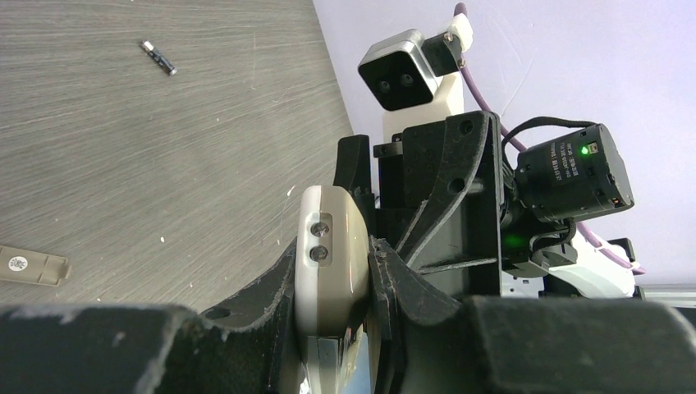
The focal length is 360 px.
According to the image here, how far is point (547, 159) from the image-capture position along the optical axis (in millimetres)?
238

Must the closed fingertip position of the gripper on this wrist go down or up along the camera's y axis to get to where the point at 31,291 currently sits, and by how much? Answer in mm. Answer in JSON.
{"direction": "down", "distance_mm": 55}

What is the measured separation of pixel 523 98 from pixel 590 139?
0.527 metres

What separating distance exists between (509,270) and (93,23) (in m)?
0.455

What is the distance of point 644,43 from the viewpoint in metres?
0.587

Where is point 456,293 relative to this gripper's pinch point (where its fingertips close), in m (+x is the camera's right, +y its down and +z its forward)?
(0.060, 0.032, 0.035)

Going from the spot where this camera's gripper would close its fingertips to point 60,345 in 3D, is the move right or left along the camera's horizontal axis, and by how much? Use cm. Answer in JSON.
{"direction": "left", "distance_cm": 2.3}

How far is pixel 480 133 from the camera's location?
0.583 feet

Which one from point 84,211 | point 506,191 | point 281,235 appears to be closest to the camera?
point 506,191

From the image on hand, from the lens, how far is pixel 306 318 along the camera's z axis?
9.5 cm

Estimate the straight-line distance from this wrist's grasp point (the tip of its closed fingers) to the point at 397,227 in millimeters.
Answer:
83

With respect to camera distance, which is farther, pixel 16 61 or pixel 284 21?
pixel 284 21

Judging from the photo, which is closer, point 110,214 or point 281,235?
point 110,214

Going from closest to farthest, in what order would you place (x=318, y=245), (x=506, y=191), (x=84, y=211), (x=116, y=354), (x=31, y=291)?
(x=116, y=354) < (x=318, y=245) < (x=506, y=191) < (x=31, y=291) < (x=84, y=211)

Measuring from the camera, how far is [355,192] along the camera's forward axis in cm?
22.4

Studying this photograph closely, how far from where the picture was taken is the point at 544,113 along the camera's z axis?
68.5 cm

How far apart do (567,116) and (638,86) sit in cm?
11.2

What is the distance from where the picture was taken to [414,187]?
21.6cm

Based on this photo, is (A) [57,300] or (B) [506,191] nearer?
(B) [506,191]

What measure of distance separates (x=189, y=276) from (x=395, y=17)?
0.615m

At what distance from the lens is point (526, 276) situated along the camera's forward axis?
311mm

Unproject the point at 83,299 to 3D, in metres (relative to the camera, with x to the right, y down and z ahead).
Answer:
(-0.231, 0.088, 0.305)

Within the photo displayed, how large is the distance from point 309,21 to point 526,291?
0.621 meters

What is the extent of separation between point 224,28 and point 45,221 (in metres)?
0.339

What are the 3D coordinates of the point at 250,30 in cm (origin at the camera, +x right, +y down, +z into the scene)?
(-15.0, -25.7, 54.4)

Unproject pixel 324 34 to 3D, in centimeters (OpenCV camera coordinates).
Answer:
(-5.0, -35.0, 75.5)

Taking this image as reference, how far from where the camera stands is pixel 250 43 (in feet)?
1.771
